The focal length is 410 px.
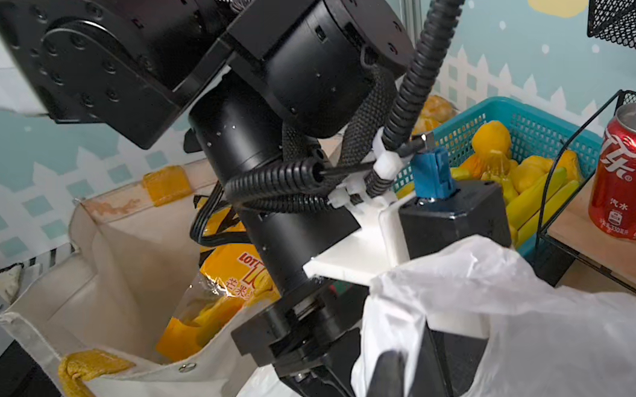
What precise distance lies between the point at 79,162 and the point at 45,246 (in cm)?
15.7

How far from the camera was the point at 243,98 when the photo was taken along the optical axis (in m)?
0.21

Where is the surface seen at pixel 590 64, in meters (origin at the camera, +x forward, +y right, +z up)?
(0.512, 0.401, 0.185)

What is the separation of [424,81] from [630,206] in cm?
31.0

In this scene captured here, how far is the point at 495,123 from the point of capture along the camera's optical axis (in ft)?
2.05

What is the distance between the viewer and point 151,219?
0.50m

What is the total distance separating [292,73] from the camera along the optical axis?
18.0cm

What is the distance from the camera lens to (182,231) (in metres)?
0.52

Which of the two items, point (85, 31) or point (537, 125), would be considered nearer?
point (85, 31)

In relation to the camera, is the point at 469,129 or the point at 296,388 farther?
the point at 469,129

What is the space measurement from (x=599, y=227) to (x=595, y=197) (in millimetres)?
29

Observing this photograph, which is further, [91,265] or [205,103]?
[91,265]

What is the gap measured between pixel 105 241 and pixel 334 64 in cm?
39.7

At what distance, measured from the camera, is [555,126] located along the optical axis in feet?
1.95

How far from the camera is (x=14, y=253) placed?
2.652 feet

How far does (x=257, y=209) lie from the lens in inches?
8.15

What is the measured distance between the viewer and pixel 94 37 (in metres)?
0.18

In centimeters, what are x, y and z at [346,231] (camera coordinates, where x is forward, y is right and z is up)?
(20.1, 1.6, -1.4)

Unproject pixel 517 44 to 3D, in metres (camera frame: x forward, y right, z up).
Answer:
(0.623, 0.343, 0.250)

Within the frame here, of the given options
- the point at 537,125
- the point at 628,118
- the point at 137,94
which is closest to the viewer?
the point at 137,94

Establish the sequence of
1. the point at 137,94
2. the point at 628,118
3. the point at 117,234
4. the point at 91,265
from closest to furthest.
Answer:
the point at 137,94
the point at 628,118
the point at 91,265
the point at 117,234

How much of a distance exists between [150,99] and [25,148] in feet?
2.15

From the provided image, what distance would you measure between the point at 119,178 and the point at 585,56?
80.4 cm
